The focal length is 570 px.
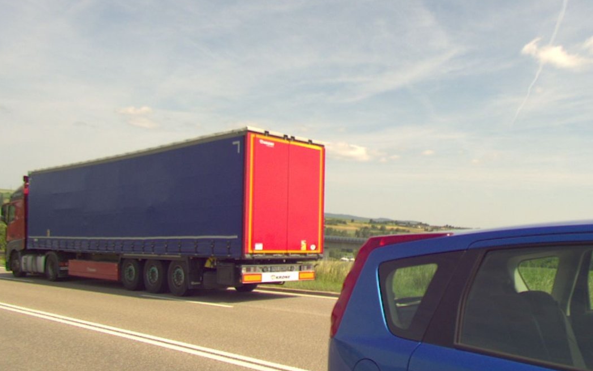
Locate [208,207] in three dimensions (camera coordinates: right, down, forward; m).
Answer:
(-2.13, 0.53, 14.17)

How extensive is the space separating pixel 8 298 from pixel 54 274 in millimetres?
5200

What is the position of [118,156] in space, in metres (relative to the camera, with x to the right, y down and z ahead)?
(-5.36, -0.81, 17.96)

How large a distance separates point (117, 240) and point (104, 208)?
1292 mm

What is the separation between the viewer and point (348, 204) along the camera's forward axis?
1263 centimetres

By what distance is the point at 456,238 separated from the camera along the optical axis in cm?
255

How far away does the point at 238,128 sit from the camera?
44.0 feet

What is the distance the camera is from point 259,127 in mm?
12945

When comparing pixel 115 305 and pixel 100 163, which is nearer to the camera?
pixel 115 305

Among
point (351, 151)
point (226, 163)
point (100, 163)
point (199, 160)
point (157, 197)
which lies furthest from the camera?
point (100, 163)

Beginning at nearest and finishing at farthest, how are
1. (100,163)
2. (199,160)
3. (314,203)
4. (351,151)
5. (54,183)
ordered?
(314,203)
(351,151)
(199,160)
(100,163)
(54,183)

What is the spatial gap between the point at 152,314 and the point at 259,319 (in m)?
2.51

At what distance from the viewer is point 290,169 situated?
1197cm

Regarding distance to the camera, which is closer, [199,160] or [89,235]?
[199,160]

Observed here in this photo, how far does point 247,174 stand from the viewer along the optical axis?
13.1m

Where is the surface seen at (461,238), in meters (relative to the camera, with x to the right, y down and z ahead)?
(0.77, 0.24, 2.58)

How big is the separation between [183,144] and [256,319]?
20.0ft

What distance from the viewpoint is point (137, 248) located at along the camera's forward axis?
16514 mm

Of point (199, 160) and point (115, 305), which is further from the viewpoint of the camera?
point (199, 160)

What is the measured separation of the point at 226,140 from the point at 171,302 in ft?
13.3

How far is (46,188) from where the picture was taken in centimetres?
2227

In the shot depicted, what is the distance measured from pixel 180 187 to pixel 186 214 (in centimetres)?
77

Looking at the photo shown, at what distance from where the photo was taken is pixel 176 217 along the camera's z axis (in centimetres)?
1519
